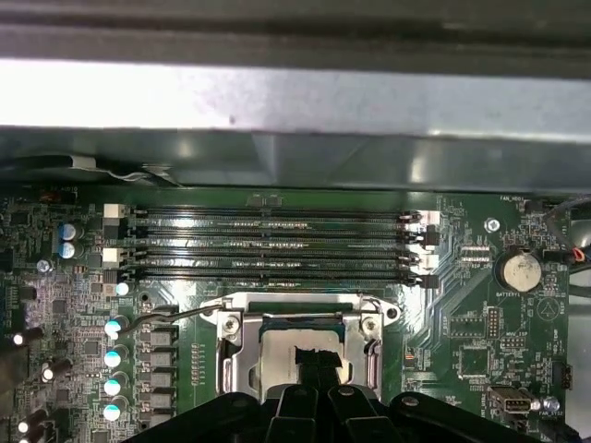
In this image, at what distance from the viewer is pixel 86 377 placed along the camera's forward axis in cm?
18.6

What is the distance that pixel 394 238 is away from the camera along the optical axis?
188mm

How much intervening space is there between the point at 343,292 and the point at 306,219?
0.139ft

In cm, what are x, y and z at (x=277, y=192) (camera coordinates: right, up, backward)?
(-0.8, 1.7, -18.4)

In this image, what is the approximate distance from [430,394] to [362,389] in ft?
0.308

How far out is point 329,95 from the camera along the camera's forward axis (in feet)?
0.125

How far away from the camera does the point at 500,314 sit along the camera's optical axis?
0.194 metres

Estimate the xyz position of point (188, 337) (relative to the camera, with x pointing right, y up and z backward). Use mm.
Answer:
(-54, -57, -188)

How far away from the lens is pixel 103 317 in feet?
0.612

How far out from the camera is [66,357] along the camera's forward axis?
18.6 cm

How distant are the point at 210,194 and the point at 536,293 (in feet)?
0.595

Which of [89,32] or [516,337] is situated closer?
[89,32]

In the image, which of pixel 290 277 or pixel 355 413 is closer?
pixel 355 413

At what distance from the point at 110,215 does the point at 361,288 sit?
0.128 m

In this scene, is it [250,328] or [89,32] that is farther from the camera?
[250,328]

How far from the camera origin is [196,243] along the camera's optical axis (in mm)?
186

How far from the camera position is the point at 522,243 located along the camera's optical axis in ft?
0.637

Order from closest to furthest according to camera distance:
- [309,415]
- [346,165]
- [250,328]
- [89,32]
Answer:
[89,32]
[309,415]
[346,165]
[250,328]

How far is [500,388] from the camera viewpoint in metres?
0.193

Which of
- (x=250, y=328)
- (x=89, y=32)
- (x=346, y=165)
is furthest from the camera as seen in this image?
(x=250, y=328)

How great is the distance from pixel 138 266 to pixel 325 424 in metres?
0.119

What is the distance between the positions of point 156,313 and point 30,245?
0.073 m

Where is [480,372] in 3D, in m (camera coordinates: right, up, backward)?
(0.100, -0.078, -0.194)
